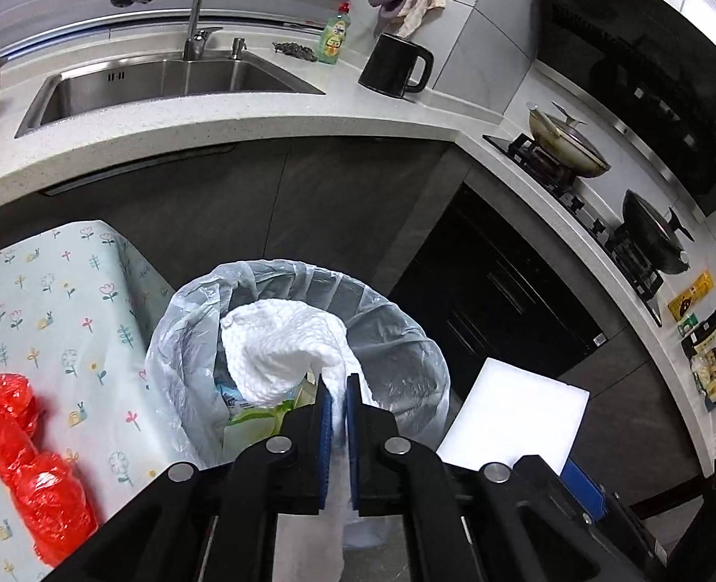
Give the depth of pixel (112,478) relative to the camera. I'd say 140 millimeters.
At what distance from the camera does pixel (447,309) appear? It's about 1024 millimeters away.
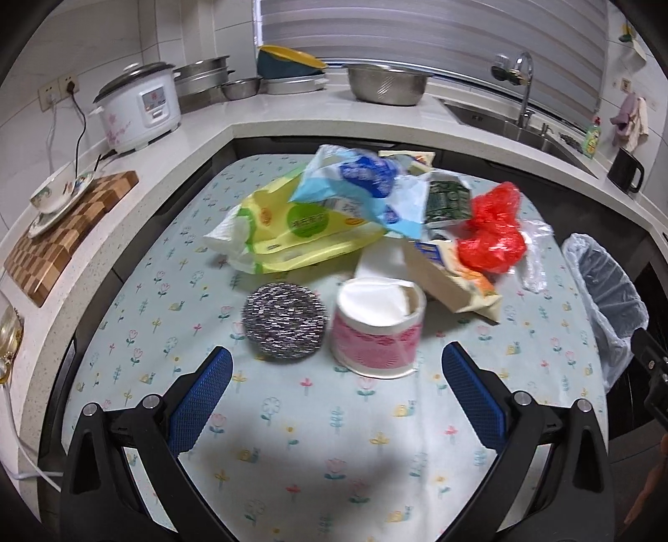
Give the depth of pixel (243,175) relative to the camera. I'd say 472 millimeters.
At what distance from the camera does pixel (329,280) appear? It's about 285 millimeters away.
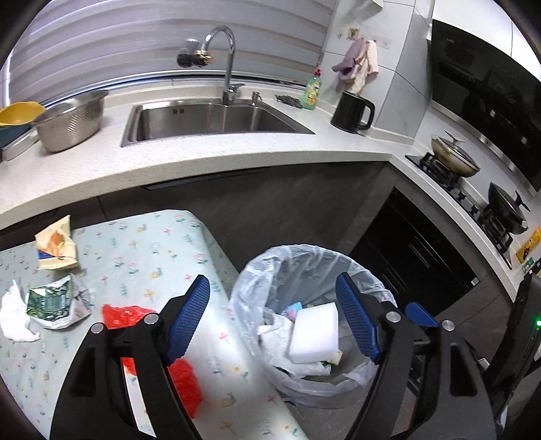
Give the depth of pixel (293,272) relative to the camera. I'd say 375 millimeters.
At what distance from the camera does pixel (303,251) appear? It's about 346 millimeters away.
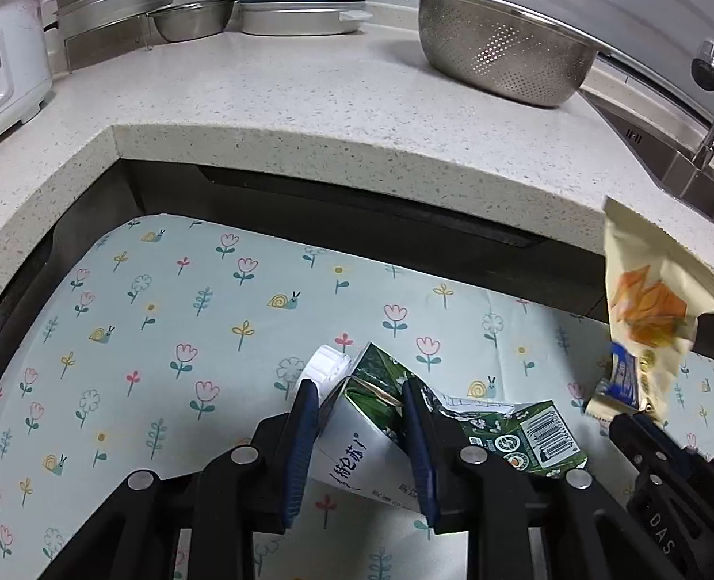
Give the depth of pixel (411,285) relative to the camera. I'd say 243 millimeters.
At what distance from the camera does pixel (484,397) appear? It's about 193 millimeters away.
